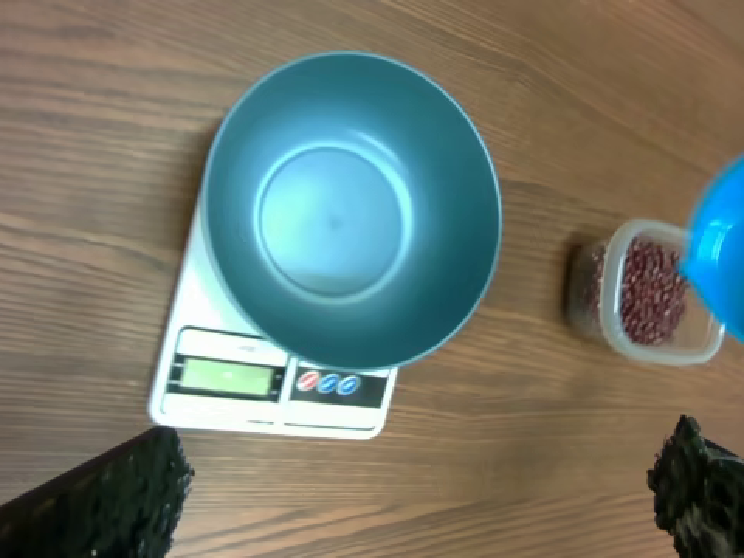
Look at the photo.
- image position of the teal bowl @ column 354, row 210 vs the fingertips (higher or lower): higher
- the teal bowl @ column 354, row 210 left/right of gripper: left
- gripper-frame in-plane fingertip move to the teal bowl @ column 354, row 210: left 2.0 inches; down 1.3 inches
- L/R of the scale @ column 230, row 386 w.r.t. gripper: left
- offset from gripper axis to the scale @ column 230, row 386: left 4.9 inches; down 4.9 inches
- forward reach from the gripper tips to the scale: 7.0 inches
